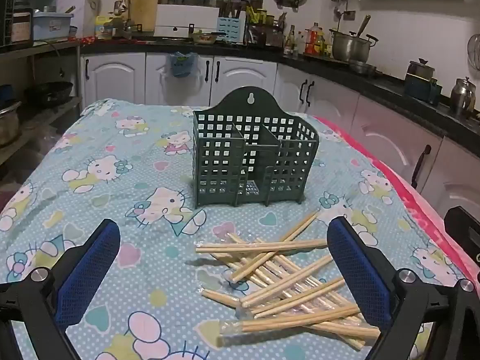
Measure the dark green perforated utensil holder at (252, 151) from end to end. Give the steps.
Actual span ≈ 17.3 cm
Endpoints: (254, 87), (256, 202)
Apparent span = √((256 − 254)² + (202 − 87)²) = 115 px
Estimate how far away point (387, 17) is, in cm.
111.7
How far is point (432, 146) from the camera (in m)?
0.471
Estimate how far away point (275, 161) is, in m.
0.348
